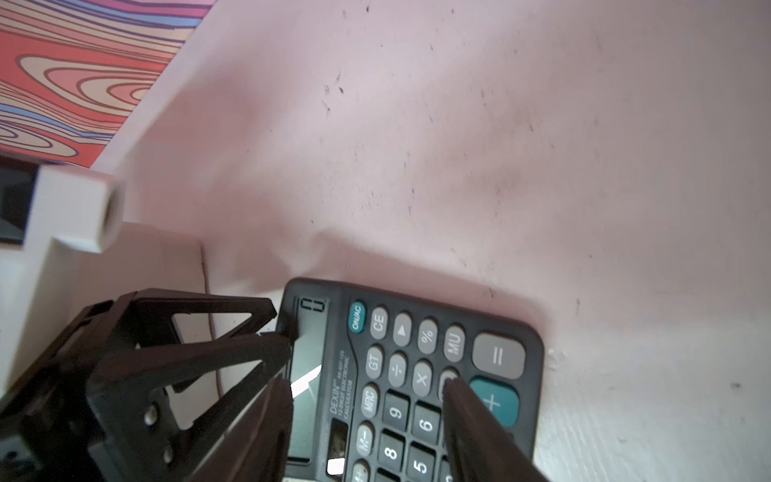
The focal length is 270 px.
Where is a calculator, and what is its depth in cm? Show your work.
Position in the image: (381, 345)
Endpoints: (289, 377), (539, 396)
Size in pixels = sqrt((539 - 289)**2 + (396 - 377)**2) = 251 px
Physical size ~ 15.2 cm
Distance = focal length * physical size / size in pixels = 270 * 15.2 / 251 = 16.4 cm
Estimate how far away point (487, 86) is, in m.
0.154
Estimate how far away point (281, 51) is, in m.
0.243
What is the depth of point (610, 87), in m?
0.126
